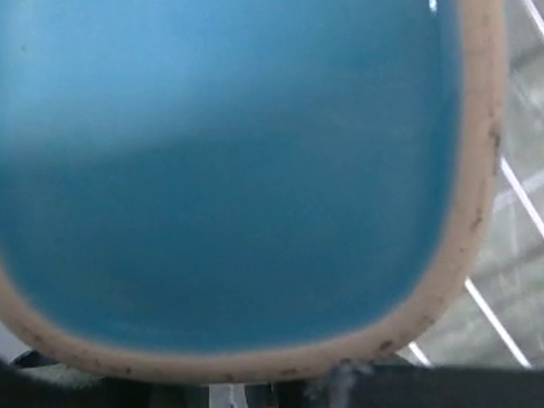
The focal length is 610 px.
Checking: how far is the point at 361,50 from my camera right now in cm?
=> 4.9
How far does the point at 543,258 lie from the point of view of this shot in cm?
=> 23.4
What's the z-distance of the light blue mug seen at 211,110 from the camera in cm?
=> 5.2
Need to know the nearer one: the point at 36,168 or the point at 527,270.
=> point at 36,168
